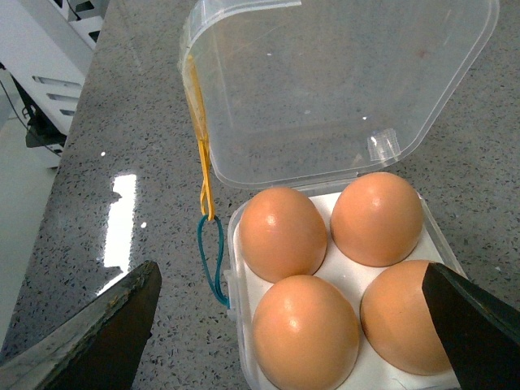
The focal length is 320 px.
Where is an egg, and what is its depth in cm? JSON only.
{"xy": [305, 329], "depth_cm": 11.6}
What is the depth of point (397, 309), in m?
0.118
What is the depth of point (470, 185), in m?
0.214
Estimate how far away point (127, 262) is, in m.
0.198
